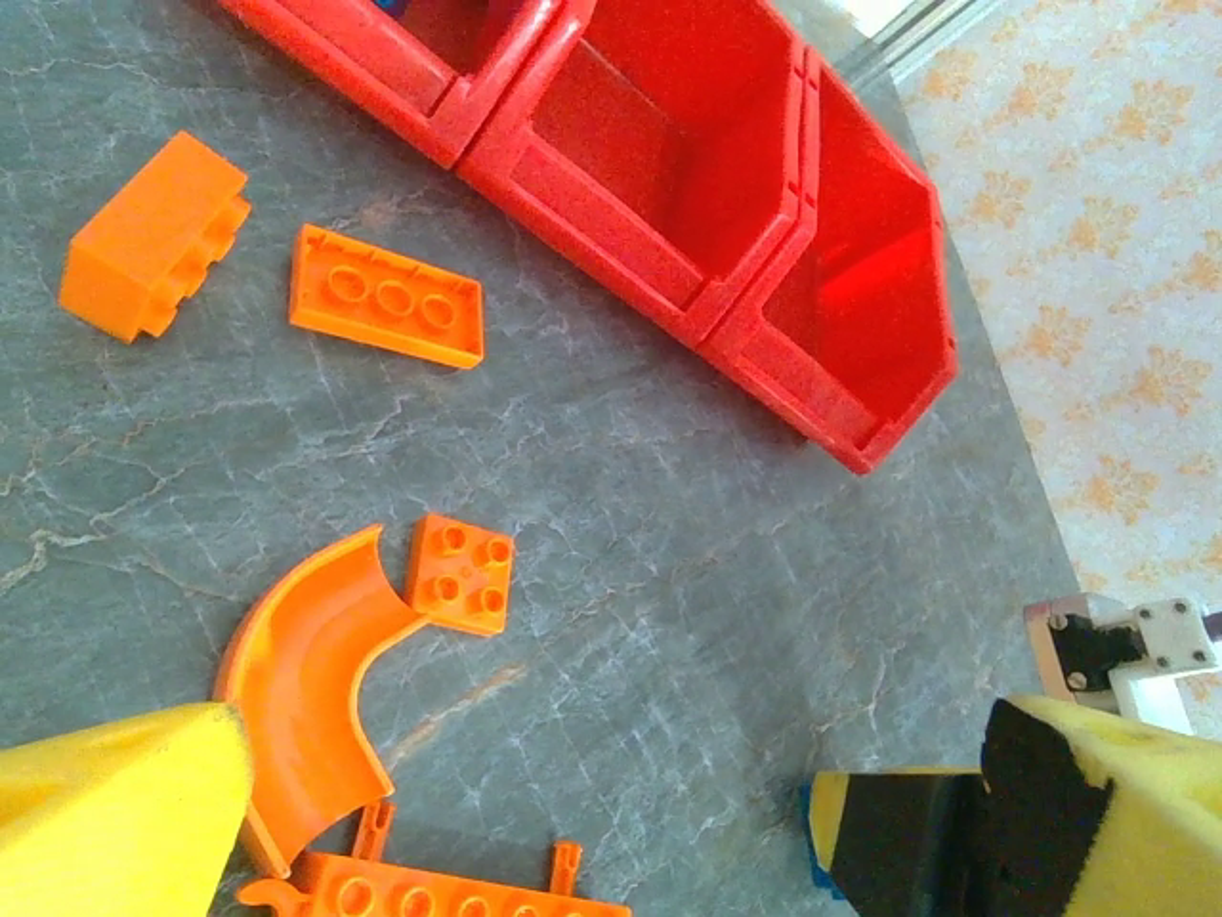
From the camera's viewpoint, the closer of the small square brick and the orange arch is the orange arch.
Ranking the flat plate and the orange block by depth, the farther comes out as the flat plate.
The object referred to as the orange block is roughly 2.2 in long.
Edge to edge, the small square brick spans 1.3 in.
